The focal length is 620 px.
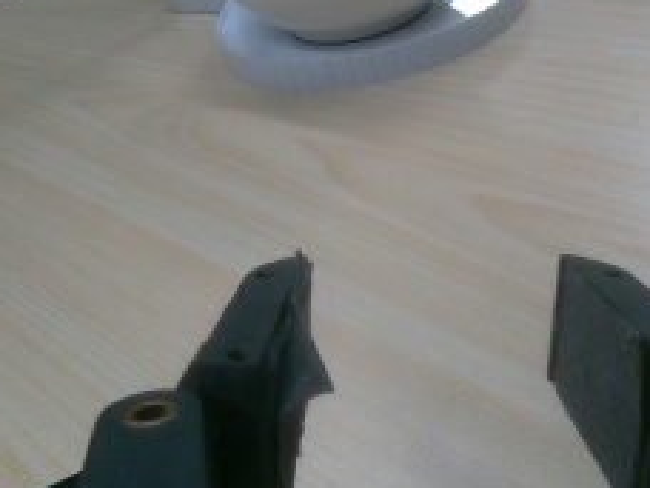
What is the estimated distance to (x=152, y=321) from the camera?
20.0 cm

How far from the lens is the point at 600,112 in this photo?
22.5 cm

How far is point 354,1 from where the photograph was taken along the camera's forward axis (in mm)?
259

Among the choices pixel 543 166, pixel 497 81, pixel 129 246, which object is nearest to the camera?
pixel 543 166

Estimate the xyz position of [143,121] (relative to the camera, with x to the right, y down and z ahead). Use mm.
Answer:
(-86, -59, 309)

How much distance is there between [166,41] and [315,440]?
30.3 cm

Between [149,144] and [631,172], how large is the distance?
20.4 centimetres

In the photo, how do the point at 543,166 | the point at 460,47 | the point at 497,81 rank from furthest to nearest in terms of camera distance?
the point at 460,47 → the point at 497,81 → the point at 543,166

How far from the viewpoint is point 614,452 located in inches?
3.14

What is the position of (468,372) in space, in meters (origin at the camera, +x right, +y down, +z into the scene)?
(0.037, 0.033, 0.155)

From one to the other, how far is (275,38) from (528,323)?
0.213 m

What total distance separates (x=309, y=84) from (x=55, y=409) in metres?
0.178

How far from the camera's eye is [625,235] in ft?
0.579

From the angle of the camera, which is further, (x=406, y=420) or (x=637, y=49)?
(x=637, y=49)

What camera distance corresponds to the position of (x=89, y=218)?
0.838 ft

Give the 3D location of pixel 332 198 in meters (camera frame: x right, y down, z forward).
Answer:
(0.003, -0.016, 0.226)

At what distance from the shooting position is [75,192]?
0.894 ft

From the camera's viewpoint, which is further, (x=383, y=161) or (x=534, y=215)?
(x=383, y=161)

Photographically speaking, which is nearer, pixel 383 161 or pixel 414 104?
pixel 383 161

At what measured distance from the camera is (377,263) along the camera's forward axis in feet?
0.636

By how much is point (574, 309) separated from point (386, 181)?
0.450 feet

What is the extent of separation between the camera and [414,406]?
0.497 ft

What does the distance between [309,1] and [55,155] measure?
0.141 m
